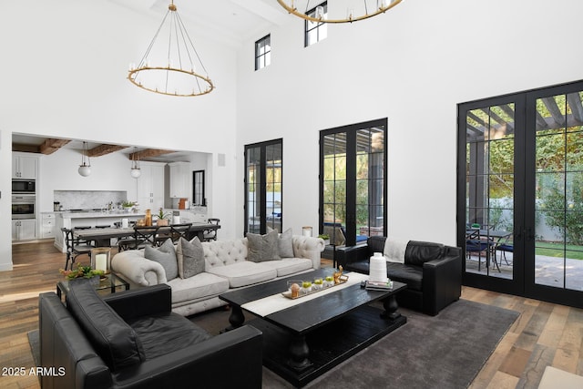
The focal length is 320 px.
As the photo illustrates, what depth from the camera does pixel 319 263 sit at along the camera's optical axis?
5125mm

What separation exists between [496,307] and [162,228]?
17.5 feet

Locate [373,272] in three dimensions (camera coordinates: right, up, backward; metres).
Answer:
(0.85, -0.82, -3.37)

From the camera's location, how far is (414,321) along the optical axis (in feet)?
11.4

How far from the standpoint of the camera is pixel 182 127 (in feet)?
26.0

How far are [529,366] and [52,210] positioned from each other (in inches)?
462

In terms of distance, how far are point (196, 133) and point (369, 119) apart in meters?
4.46

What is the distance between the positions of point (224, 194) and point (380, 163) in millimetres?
4528

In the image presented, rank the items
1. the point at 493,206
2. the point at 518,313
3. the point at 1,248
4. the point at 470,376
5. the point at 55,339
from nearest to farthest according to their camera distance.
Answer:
the point at 55,339 < the point at 470,376 < the point at 518,313 < the point at 493,206 < the point at 1,248

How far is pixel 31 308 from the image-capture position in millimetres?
3855

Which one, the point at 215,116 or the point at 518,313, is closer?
the point at 518,313

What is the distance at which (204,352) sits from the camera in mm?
1671

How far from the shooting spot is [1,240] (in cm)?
565

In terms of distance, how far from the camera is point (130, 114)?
7.12 metres

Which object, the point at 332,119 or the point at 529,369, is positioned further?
the point at 332,119

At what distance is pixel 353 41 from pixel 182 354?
605cm

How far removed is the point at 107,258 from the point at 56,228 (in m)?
6.71

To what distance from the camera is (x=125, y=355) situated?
61.2 inches

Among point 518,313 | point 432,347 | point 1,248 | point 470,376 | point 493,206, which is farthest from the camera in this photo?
point 1,248

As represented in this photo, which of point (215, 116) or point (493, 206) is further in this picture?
point (215, 116)

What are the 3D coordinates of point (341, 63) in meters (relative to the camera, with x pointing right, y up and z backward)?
(0.97, 2.57, -6.32)

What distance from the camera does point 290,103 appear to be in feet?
24.1

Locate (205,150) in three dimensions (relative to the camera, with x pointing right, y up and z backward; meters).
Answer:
(-2.23, 1.13, -8.35)
